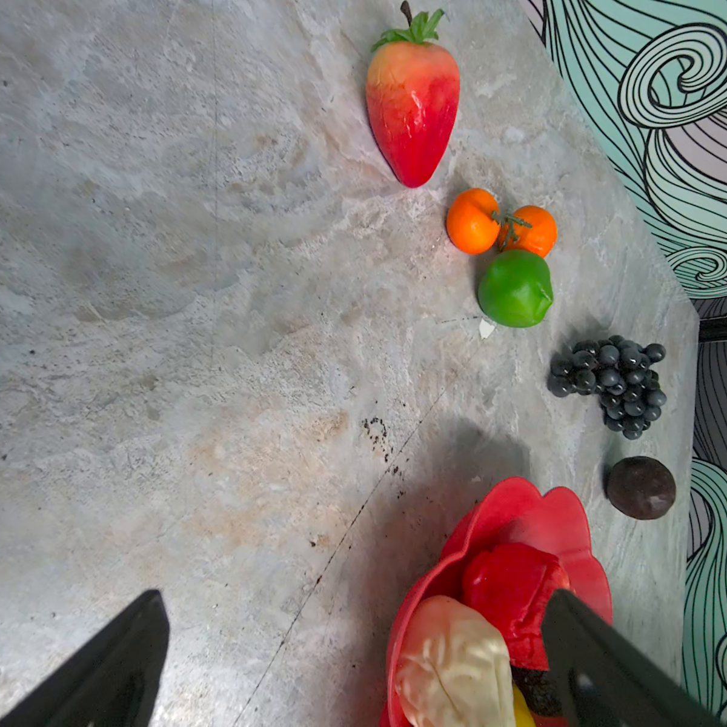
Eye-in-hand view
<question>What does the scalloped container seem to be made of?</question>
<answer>Plastic</answer>
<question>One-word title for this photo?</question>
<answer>Produce</answer>
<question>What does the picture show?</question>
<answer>Fruit-like items lie on a mottled grey surface near a red scalloped bowl holding more produce-like items, with dark gripper fingers at the bottom edge.</answer>
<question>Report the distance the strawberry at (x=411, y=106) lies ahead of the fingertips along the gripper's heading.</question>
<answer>21.7 cm</answer>
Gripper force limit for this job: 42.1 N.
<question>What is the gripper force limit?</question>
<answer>42.1 N</answer>
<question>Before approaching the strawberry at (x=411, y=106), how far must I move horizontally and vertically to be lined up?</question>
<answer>3.6 cm right, 11.1 cm up</answer>
